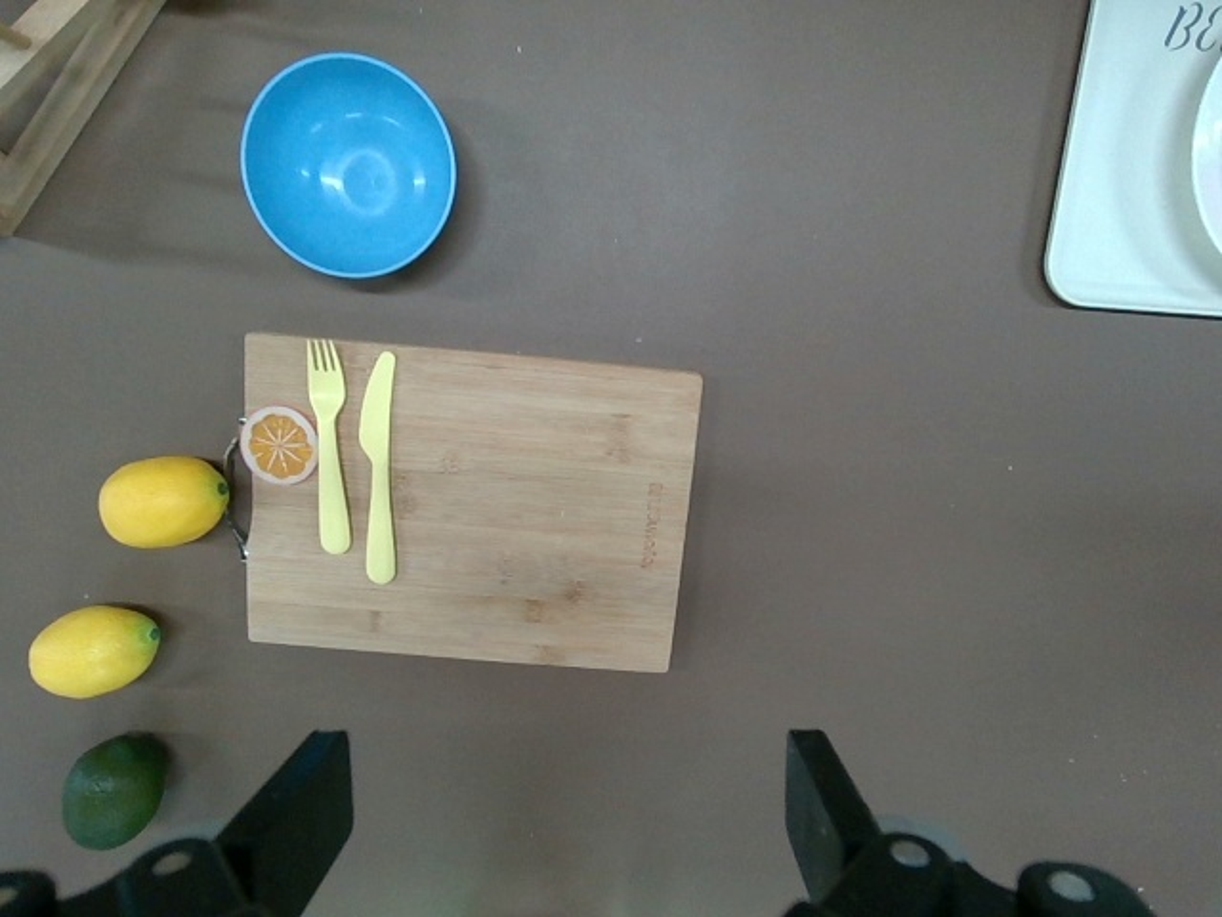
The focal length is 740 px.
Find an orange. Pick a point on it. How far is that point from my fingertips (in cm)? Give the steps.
Where the fingertips would meet: pixel (571, 746), depth ~ 16.4 cm
Orange: pixel (277, 434), depth ~ 53.5 cm
Ahead = object depth - fingertip depth = 53.5 - 16.4 = 37.1 cm
Right of the fingertips ~ -23.6 cm
Down from the fingertips ~ -8.5 cm
Total distance = sqrt(ahead**2 + right**2 + down**2) = sqrt(37.1**2 + (-23.6)**2 + (-8.5)**2) = 44.8 cm
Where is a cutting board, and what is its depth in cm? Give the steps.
Location: (541, 472)
Edge pixels: (252, 486), (684, 524)
Apparent size = sqrt((684 - 252)**2 + (524 - 486)**2) = 434 px
Physical size ~ 32.3 cm
Depth = focal length * physical size / apparent size = 740 * 32.3 / 434 = 55.1 cm
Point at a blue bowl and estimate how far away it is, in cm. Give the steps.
Location: (350, 170)
Edge pixels: (273, 239), (423, 89)
Apparent size = sqrt((423 - 273)**2 + (239 - 89)**2) = 212 px
Physical size ~ 13.5 cm
Depth = focal length * physical size / apparent size = 740 * 13.5 / 212 = 47.1 cm
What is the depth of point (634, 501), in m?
0.56
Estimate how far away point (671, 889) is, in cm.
64.3
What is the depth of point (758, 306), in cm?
54.4
